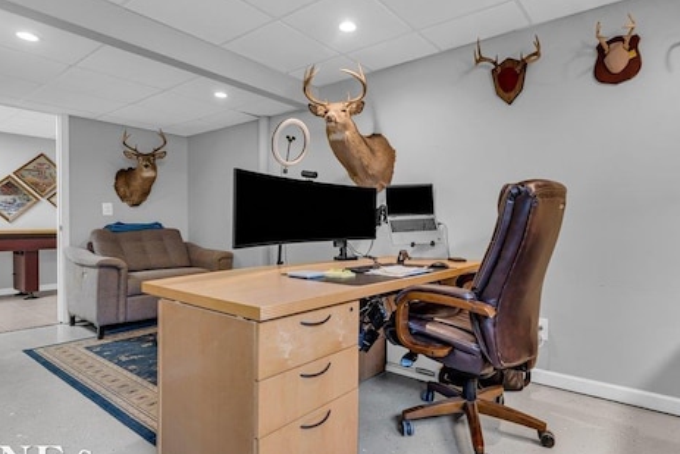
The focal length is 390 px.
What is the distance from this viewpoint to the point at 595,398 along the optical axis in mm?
2216

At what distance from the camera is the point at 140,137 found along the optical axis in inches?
201

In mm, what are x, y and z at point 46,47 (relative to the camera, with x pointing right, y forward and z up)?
(-1932, 2789, 1193)

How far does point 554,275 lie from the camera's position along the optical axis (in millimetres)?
2390

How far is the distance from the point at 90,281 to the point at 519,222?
3870 millimetres

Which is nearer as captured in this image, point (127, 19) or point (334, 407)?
point (334, 407)

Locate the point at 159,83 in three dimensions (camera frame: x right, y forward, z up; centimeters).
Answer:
(-149, 344, 121)

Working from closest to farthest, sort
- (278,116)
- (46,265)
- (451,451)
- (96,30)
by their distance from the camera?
(451,451)
(96,30)
(278,116)
(46,265)

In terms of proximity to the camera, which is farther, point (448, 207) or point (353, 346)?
point (448, 207)

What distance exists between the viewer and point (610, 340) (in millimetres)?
2185

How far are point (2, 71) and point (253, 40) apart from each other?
6.58ft

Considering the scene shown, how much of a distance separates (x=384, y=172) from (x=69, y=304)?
3.50 m

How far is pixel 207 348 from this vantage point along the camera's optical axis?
137 cm

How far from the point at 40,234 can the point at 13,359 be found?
3.01 metres

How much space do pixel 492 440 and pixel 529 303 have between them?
75 cm

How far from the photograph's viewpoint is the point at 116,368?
3022 mm

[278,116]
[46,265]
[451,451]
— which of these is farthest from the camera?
[46,265]

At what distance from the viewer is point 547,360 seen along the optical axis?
242cm

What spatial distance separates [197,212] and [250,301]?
4442 millimetres

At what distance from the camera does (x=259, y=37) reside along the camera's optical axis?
2.80m

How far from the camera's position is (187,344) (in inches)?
57.1

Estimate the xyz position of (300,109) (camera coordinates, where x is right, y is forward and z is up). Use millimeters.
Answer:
(-376, 3983, 1183)

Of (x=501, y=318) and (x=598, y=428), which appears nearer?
(x=501, y=318)
